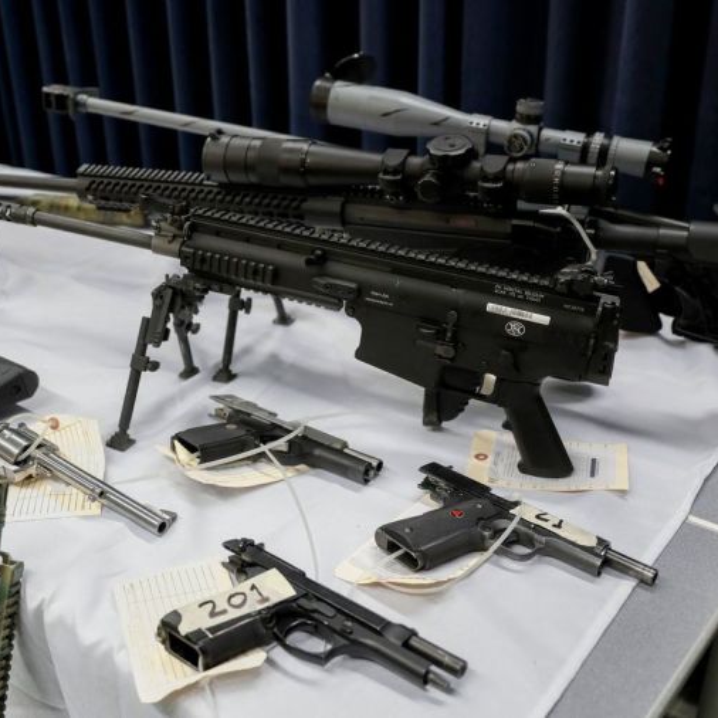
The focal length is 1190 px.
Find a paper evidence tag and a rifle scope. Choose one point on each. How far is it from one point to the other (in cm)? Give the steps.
Paper evidence tag: at (582, 454), depth ~ 103.8 cm
Rifle scope: at (406, 172), depth ~ 102.4 cm
Difference across the image ~ 28.9 cm
Depth difference = 103.8 - 102.4 = 1.4 cm
Distance = sqrt(difference across the image**2 + depth difference**2) = sqrt(28.9**2 + 1.4**2) = 28.9 cm
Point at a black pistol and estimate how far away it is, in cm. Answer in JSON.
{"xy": [293, 616], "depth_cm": 86.4}
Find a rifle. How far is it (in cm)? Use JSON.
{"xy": [389, 304], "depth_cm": 103.6}
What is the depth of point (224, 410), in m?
1.089
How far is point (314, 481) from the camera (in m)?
1.022
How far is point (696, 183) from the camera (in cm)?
123.1
